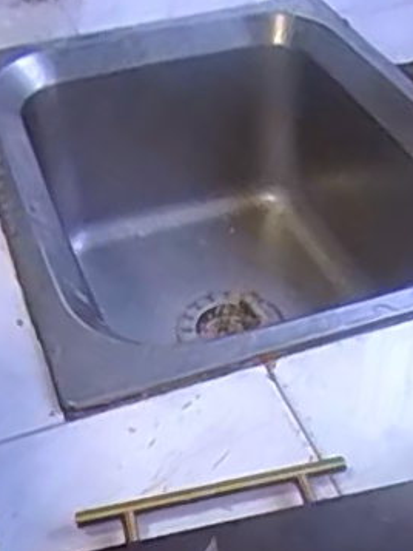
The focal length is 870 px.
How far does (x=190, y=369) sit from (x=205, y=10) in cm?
54.2

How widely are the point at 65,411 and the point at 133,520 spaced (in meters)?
0.099

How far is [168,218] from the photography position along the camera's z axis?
1010mm

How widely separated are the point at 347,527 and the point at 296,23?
0.620 meters

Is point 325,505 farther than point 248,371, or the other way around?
point 248,371

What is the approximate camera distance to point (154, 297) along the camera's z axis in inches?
36.14

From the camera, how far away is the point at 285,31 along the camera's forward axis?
0.925 meters

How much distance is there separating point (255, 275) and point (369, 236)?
127 mm

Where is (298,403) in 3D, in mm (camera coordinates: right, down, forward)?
(57, 79, 532)

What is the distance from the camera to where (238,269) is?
36.82 inches

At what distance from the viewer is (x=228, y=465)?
19.31 inches

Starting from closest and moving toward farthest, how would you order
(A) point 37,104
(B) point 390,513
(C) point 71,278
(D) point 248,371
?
(B) point 390,513, (D) point 248,371, (C) point 71,278, (A) point 37,104

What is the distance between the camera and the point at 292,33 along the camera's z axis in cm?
92.3

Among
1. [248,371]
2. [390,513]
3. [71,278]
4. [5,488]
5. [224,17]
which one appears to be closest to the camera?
[390,513]

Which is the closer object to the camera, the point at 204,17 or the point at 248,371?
the point at 248,371

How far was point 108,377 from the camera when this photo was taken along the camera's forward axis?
0.550 m

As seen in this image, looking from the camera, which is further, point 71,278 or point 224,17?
point 224,17

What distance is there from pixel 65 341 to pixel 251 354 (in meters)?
0.123

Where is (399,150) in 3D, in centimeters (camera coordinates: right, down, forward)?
(18.1, -11.7, 81.5)

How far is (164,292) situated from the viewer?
0.922 metres

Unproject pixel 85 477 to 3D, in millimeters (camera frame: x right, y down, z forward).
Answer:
(-69, 115, 494)

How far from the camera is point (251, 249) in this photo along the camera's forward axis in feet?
3.161
